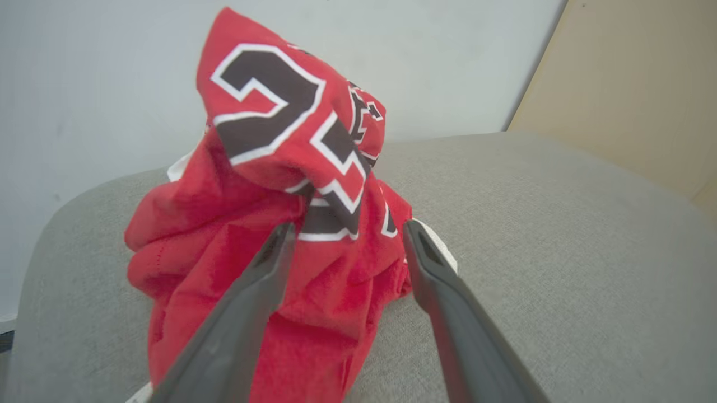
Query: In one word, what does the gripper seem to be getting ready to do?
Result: Grasping
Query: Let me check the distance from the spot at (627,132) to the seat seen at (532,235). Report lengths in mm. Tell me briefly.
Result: 603 mm or so.
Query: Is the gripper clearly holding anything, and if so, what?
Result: Nothing clearly held; fingers are open
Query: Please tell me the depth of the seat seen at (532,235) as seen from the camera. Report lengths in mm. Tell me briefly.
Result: Close to 267 mm.
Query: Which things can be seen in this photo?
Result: A crumpled red cloth with black and white markings, a grey surface, a pale wall, a tan panel and two dark gripper fingers.
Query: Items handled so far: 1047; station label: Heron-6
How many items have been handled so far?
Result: 1047 items
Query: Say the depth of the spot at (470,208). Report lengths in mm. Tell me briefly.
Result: Depth: 293 mm.
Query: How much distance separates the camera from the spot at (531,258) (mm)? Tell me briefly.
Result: Close to 239 mm.
